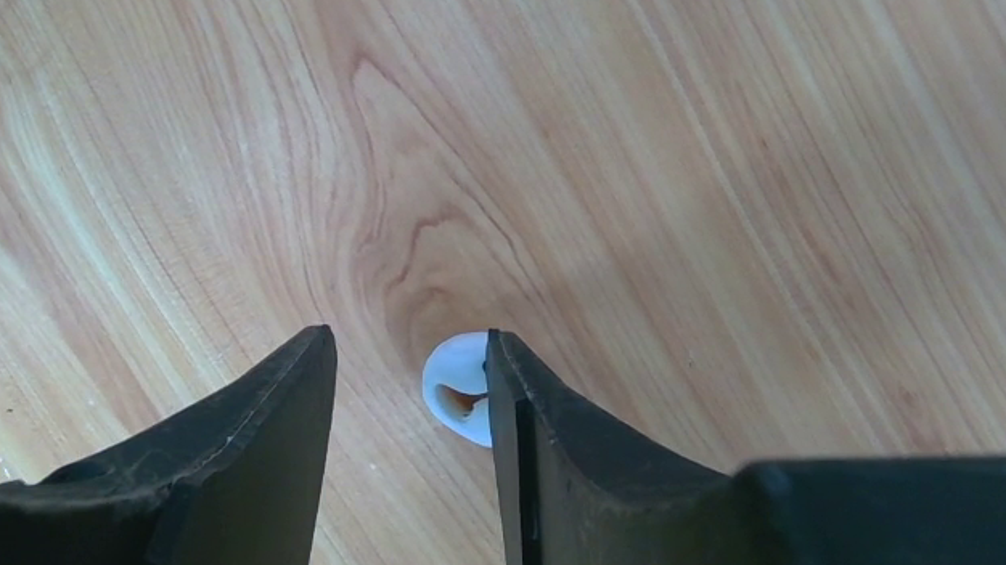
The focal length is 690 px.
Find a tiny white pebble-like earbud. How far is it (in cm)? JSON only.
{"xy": [452, 373], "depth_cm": 16.7}
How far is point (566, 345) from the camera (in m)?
0.162
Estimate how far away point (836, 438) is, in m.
0.152
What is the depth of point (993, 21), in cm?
12.9
